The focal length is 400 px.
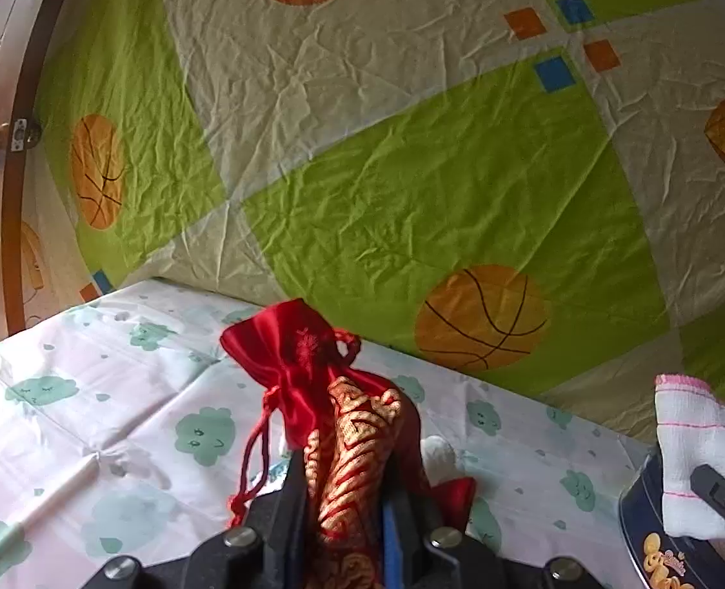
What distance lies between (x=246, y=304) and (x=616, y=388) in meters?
0.512

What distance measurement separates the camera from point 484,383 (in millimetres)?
465

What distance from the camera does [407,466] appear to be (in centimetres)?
10.1

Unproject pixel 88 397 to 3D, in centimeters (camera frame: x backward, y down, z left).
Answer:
(-25.3, 7.4, 22.0)

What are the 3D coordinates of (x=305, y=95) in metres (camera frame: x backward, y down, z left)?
(-0.393, -0.222, 0.059)

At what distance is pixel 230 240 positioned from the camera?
46.0 cm

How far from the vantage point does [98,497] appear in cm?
17.4

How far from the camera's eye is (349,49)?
37.3 cm

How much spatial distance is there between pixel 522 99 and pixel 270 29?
28.6 centimetres

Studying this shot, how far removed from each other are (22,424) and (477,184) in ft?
1.513

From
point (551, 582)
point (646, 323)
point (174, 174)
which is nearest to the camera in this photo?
point (551, 582)

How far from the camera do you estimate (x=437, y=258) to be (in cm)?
42.0

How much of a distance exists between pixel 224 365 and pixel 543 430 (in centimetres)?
36.3

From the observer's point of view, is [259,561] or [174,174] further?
[174,174]

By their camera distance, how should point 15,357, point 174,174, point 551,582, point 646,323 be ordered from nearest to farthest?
point 551,582, point 15,357, point 646,323, point 174,174

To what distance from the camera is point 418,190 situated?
40.3 centimetres

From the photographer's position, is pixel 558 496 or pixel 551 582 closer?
pixel 551 582

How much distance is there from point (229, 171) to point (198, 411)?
0.929ft

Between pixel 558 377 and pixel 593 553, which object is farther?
pixel 558 377

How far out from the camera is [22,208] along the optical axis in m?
0.522

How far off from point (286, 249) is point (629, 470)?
49.3 centimetres

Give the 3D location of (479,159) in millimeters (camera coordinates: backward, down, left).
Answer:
(-382, -143, -121)

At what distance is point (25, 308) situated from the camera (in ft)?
1.871
